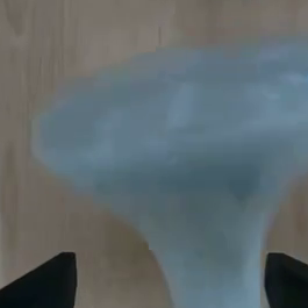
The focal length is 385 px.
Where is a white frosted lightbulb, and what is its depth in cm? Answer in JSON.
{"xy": [206, 140], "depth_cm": 15.3}
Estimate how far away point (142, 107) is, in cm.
15.8
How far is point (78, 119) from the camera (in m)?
0.163
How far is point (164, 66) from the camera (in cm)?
15.8
